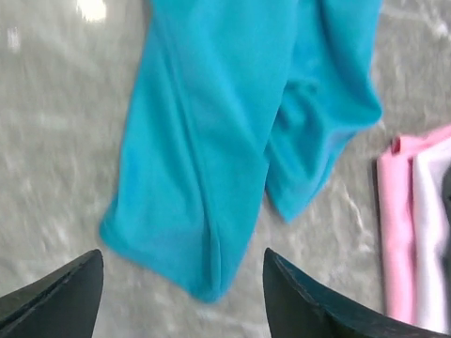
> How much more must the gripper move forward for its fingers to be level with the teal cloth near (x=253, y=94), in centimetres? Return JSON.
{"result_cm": 12.8}
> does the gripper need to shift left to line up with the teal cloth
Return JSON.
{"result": false}
